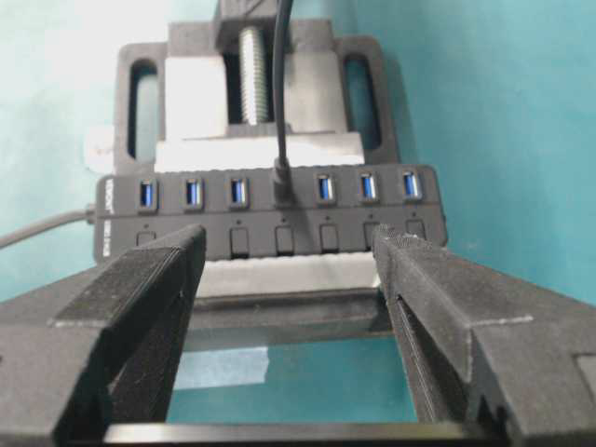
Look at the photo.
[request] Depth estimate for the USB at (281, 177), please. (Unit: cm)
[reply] Somewhere near 28 cm.
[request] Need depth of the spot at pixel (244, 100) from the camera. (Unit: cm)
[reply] Looks like 32 cm.
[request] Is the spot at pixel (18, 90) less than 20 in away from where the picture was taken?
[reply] yep
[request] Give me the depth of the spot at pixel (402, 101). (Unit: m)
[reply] That's 0.38 m.
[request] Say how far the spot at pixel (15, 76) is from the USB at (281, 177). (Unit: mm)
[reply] Roughly 194 mm.
